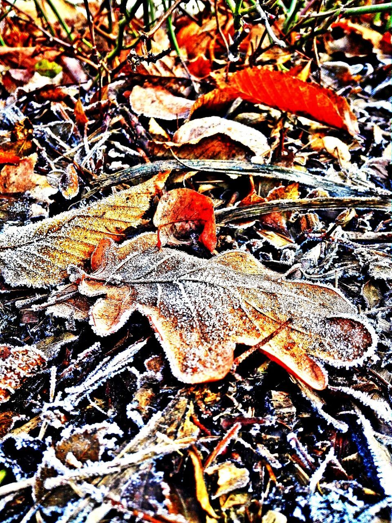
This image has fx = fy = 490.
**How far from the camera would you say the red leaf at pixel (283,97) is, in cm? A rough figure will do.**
24

